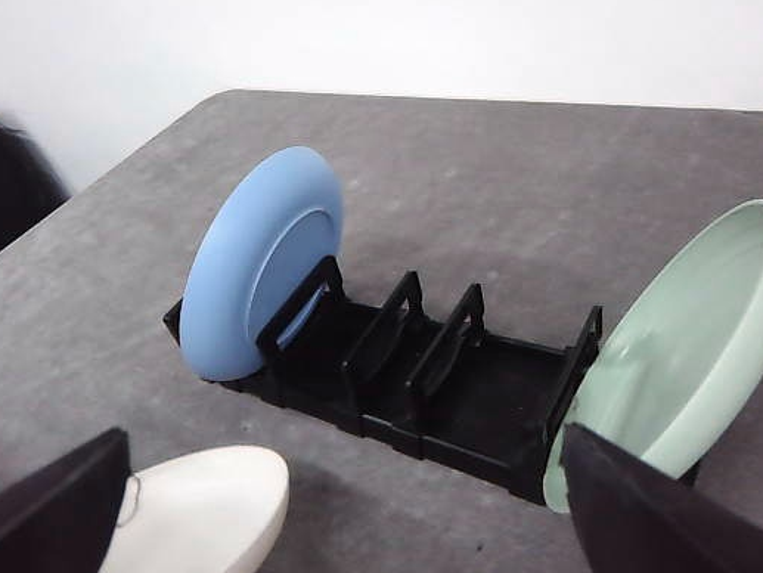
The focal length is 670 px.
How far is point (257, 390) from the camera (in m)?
0.559
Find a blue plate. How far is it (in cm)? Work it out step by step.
Pixel: (279, 222)
Endpoints: (189, 365), (324, 161)
Size in the image = sqrt((324 - 189)**2 + (365 - 161)**2) = 245 px
Actual size ~ 18.4 cm
Depth = focal length * actual size / size in the image = 670 * 18.4 / 245 = 50.3 cm
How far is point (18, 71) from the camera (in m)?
1.464
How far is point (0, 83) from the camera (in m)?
1.556
